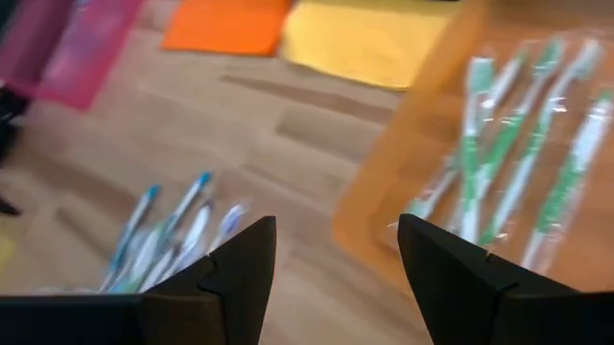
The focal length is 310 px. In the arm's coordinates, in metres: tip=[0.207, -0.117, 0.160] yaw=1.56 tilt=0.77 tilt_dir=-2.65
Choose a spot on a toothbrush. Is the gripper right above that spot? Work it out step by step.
Toothbrush: at (578, 71)
Going straight down, the gripper lands at: (412, 250)
Offset right in the image ≈ 0.135 m
Offset up in the image ≈ 0.128 m
Image right, in the arm's axes = (cos(yaw), sin(yaw)) = (cos(1.56), sin(1.56)) = (0.011, 1.000)
Image up, in the arm's axes = (-sin(yaw), cos(yaw)) = (-1.000, 0.011)
Move = offset right × image right + offset up × image up = 0.135 × (0.011, 1.000) + 0.128 × (-1.000, 0.011) = (-0.127, 0.136) m
Goal = tip + move = (0.207, -0.117) + (-0.127, 0.136) = (0.080, 0.019) m
Distance to move = √((-0.127)² + 0.136²) = 0.186 m
Lined up (within 0.02 m)? 0.186 ≥ 0.02, so no
